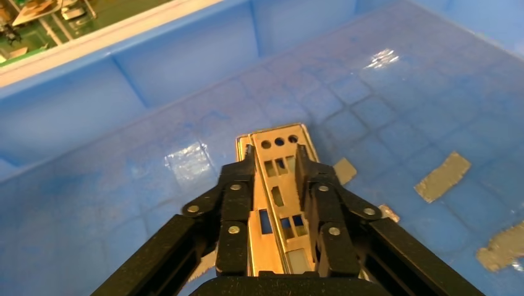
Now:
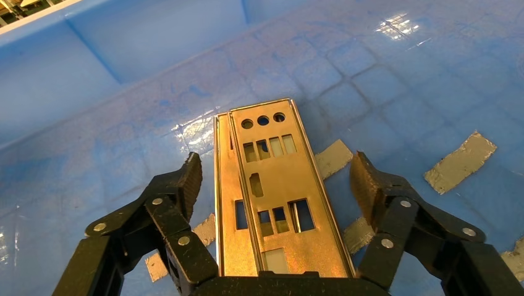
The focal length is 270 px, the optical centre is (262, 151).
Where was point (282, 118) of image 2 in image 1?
[295, 140]
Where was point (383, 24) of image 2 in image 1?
[374, 60]
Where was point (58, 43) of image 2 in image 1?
[101, 74]
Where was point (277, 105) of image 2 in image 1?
[290, 128]
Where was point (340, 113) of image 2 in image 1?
[343, 136]
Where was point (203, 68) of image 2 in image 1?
[222, 95]
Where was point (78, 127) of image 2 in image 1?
[109, 147]
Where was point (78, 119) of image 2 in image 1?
[109, 140]
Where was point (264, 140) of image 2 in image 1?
[281, 159]
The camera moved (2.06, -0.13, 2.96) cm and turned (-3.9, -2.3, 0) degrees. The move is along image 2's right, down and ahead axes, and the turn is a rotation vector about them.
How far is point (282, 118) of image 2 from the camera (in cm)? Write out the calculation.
Match in image 1: (295, 140)
Lens distortion: small
Corrected for the turn = (295, 140) rotated by (3.9, 2.3, 0) degrees = (306, 121)
Disparity in x = 306 − 282 = 24 px
Pixels from centre = 306 − 262 = 44 px
Depth = (focal length × move right − pixels from centre × move ahead) ÷ disparity = (270 × 2.06 − 44 × 2.96) ÷ 24 = (556.2 − 130.24) ÷ 24 = 425.96 ÷ 24 = 17.7 cm
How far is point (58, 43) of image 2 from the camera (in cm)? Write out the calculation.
Match in image 1: (101, 74)
Lens distortion: small
Corrected for the turn = (101, 74) rotated by (3.9, 2.3, 0) degrees = (112, 56)
Disparity in x = 112 − 58 = 54 px
Pixels from centre = 112 − 262 = -150 px
Depth = (focal length × move right − pixels from centre × move ahead) ÷ disparity = (270 × 2.06 − (-150) × 2.96) ÷ 54 = (556.2 − (-444)) ÷ 54 = 1000.2 ÷ 54 = 18.5 cm
